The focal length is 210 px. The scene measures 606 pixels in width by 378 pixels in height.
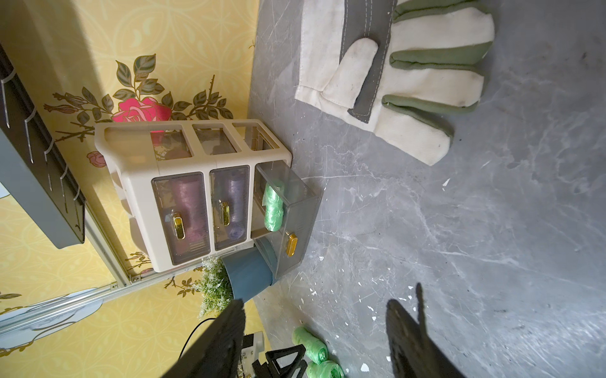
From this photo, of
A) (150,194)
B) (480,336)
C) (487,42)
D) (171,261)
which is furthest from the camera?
(171,261)

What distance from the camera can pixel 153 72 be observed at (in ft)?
1.46

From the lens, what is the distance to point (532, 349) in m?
0.17

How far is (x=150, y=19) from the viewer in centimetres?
38.8

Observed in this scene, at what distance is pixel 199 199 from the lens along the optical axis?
34.9 centimetres

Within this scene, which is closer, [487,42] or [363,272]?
[487,42]

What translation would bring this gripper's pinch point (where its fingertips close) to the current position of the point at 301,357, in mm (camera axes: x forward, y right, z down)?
(327, -17, 259)

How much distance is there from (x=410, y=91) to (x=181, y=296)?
3.437ft

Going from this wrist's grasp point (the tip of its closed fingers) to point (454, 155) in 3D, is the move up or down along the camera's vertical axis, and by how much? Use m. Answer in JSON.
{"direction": "up", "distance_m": 0.080}

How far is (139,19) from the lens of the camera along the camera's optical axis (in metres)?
0.38

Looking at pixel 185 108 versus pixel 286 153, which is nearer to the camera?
pixel 286 153

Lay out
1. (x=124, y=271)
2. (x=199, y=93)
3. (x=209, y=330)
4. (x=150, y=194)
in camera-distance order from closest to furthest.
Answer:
1. (x=209, y=330)
2. (x=150, y=194)
3. (x=199, y=93)
4. (x=124, y=271)

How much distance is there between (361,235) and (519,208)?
175 mm

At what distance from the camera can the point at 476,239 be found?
0.635 feet

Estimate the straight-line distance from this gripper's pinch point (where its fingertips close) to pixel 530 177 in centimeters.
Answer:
18.5

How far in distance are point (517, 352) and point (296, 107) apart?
391mm

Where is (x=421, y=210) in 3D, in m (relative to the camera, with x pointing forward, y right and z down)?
(0.230, 0.120, 0.021)

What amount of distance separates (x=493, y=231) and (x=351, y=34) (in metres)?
0.24

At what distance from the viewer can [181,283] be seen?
906 millimetres

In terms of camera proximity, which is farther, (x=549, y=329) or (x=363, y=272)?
(x=363, y=272)

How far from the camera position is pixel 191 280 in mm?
922

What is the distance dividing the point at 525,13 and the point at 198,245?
1.574 ft

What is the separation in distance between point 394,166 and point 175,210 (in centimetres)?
32.9

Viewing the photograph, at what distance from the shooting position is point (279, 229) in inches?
17.82

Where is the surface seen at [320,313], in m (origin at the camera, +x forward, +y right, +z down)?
(0.450, 0.022, 0.243)

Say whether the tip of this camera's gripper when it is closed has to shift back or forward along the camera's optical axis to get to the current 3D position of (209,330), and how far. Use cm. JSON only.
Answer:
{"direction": "back", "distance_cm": 2.1}

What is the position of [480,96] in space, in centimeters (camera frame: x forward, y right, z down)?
(16.3, 13.1, -6.7)
